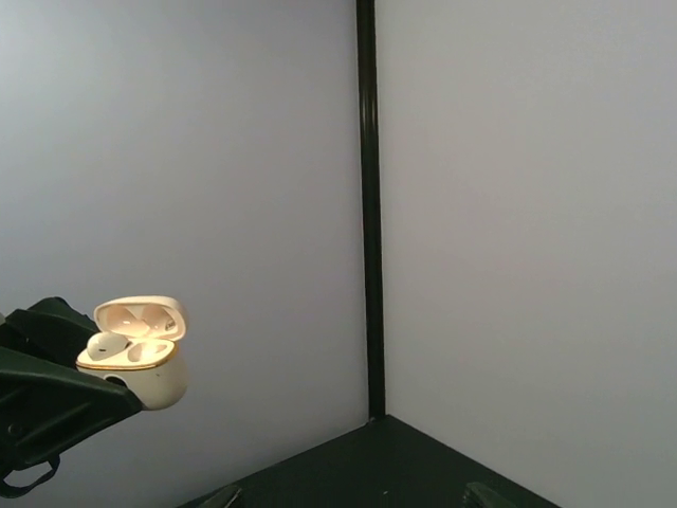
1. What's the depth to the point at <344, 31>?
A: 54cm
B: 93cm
B: 93cm
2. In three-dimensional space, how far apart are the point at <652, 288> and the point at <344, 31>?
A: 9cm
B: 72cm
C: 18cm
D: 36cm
B: 72cm
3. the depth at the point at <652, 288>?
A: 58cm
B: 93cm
A: 58cm
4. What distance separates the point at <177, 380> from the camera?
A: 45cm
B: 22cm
B: 22cm
